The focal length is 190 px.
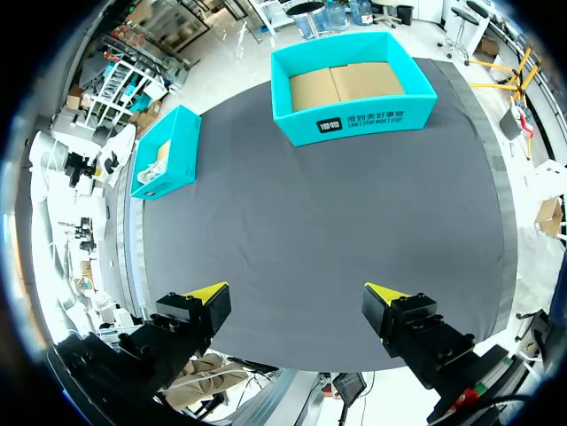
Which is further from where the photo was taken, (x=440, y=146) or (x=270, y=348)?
(x=270, y=348)

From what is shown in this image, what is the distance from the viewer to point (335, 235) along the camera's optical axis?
0.439 meters

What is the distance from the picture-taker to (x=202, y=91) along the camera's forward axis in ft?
6.152

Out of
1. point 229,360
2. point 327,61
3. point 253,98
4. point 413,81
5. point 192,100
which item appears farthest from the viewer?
point 192,100

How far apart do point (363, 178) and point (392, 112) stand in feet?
0.591

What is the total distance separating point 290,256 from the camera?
471mm

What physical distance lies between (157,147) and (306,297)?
3.303 feet

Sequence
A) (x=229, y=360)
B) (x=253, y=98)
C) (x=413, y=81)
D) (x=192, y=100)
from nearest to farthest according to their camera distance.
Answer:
1. (x=413, y=81)
2. (x=253, y=98)
3. (x=229, y=360)
4. (x=192, y=100)

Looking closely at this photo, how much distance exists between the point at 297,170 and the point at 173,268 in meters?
0.629

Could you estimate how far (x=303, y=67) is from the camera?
0.470 metres

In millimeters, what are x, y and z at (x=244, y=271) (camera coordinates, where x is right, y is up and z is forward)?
(-152, -153, 511)

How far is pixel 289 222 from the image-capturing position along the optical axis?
1.570ft

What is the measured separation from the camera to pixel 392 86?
1.328 ft

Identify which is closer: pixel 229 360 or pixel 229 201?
pixel 229 201

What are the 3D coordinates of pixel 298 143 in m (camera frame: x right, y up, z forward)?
(0.002, 0.200, 0.469)

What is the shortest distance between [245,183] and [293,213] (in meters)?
0.178

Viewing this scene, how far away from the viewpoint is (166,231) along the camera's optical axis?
25.73 inches

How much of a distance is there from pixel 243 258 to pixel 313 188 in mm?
279

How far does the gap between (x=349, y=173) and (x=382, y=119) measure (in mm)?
161

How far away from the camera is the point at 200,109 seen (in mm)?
1819

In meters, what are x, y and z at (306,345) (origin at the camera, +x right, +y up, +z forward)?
(0.026, -0.356, 0.434)

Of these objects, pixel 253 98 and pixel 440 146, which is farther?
pixel 253 98

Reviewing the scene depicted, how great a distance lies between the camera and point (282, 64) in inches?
17.54
